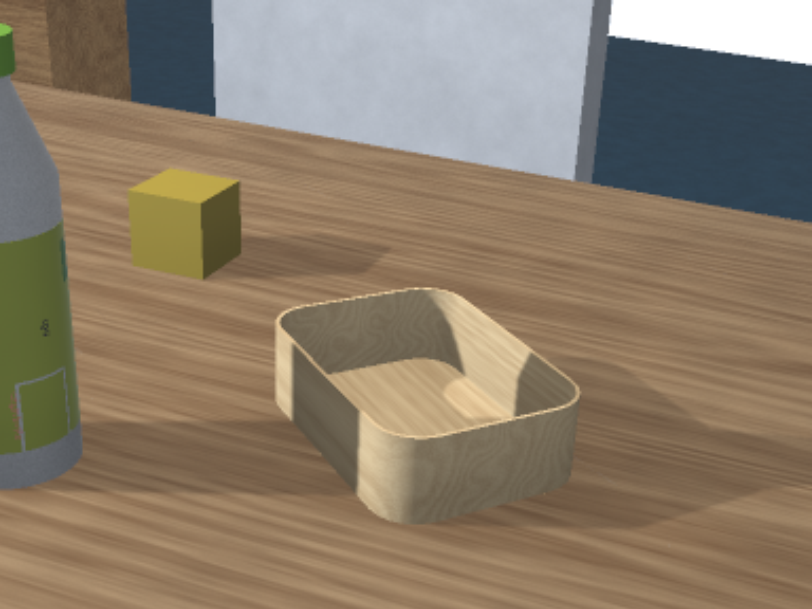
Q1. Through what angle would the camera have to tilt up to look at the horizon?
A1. 24°

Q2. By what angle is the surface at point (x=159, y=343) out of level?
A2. 0°

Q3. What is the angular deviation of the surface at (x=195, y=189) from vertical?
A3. 90°

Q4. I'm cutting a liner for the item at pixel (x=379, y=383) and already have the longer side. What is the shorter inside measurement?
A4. 84 mm

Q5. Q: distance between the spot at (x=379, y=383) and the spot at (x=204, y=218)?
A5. 149 mm

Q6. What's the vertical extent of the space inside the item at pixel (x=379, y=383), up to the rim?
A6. 35 mm

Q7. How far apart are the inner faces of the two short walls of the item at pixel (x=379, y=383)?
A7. 119 mm

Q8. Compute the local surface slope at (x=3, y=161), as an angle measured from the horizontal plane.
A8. 68°

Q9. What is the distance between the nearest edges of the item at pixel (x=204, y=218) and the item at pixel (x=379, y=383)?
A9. 123 mm

